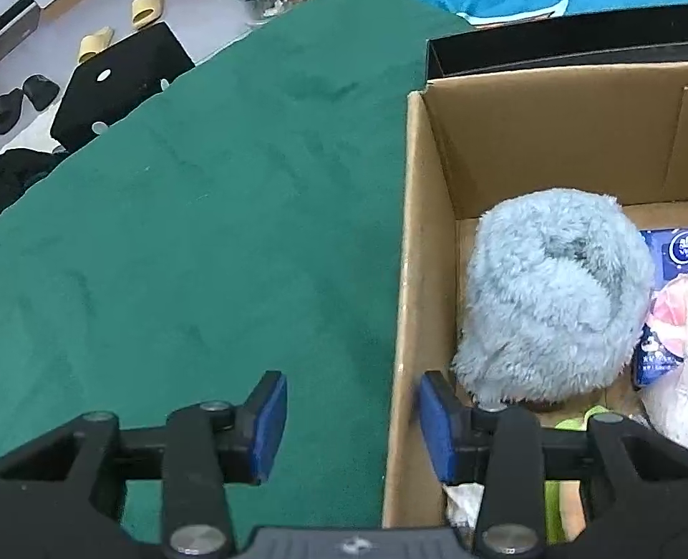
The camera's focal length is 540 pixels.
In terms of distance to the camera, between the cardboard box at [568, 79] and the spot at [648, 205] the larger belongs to the spot at [648, 205].
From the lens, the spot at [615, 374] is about 0.18 meters away.
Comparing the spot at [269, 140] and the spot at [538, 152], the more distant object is the spot at [269, 140].
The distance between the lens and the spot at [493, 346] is 0.19 meters.
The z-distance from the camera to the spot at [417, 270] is 0.18 meters.
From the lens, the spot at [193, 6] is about 1.49 meters away.
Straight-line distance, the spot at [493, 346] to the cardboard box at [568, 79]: 0.11 meters.
